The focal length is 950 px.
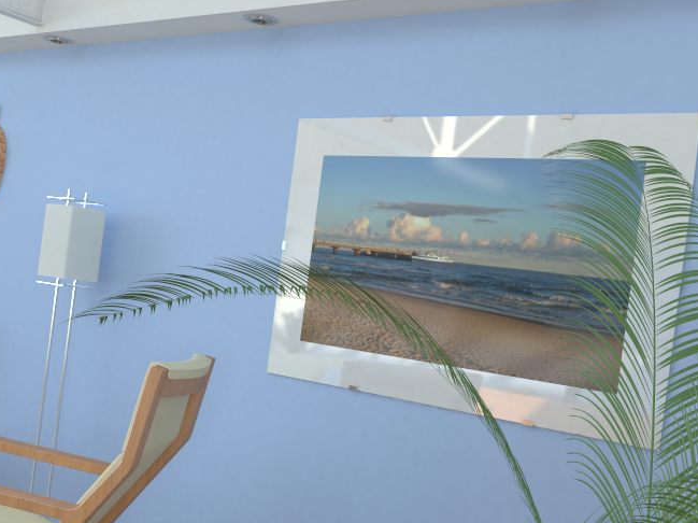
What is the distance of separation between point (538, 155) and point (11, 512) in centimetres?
201

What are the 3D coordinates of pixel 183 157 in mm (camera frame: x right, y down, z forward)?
(-671, -420, 3847)

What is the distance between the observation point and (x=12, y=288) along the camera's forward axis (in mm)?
4417

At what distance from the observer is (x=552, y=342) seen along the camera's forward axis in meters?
2.86

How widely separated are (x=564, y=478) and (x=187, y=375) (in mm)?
1137

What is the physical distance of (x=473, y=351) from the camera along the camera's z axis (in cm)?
301

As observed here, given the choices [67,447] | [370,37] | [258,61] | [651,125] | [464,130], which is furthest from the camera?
[67,447]

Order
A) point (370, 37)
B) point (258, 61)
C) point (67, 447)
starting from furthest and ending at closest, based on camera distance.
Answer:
point (67, 447)
point (258, 61)
point (370, 37)

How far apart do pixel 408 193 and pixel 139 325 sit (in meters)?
1.36

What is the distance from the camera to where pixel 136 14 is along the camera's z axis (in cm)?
380

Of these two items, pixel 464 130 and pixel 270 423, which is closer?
pixel 464 130

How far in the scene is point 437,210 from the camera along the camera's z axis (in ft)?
10.3

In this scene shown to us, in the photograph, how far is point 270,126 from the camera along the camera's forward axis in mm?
3595

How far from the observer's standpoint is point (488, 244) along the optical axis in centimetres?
302

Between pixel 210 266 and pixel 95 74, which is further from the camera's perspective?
pixel 95 74

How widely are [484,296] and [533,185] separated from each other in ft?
1.22

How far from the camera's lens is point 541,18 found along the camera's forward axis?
300 cm

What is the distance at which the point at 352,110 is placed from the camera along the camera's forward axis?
3.38 m

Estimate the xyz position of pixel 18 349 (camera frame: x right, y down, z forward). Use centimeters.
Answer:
(-153, 41, 434)

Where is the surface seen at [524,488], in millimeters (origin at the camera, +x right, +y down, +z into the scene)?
(293, 380, 1604)

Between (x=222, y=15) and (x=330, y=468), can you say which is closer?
(x=330, y=468)

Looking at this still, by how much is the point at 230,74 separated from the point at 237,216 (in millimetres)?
569

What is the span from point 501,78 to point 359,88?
0.55 metres
